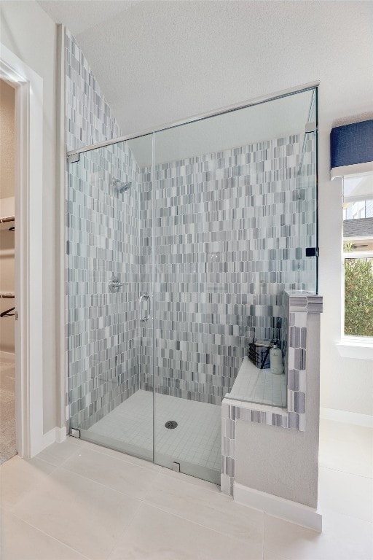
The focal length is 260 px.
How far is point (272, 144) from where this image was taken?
182 centimetres

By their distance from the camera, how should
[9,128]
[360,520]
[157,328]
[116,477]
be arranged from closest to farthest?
1. [360,520]
2. [116,477]
3. [157,328]
4. [9,128]

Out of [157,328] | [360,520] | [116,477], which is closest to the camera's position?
[360,520]

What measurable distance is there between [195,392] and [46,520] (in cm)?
111

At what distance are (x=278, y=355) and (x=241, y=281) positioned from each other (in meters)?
0.56

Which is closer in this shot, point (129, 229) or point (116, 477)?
point (116, 477)

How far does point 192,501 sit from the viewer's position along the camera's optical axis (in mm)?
1335

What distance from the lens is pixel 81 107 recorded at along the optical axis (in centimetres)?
199

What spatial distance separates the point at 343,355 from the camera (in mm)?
2086

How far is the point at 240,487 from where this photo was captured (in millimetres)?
1337

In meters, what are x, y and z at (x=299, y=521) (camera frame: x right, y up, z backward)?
(0.53, -1.15, -1.23)

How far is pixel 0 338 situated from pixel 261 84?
4239 mm

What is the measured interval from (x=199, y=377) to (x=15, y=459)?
1.29 metres

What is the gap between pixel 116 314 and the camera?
2.02m

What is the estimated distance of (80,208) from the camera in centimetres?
194

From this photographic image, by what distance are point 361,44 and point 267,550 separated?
2859 millimetres

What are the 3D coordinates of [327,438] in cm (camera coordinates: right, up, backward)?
(103, -116, -189)

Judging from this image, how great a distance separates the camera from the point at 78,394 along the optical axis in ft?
6.33

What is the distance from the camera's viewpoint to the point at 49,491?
139cm

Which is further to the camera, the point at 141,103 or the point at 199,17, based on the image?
the point at 141,103

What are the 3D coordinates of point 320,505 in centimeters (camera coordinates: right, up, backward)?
(69, -117, -134)

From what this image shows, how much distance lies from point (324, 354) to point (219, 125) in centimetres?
192

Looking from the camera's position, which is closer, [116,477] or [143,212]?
[116,477]
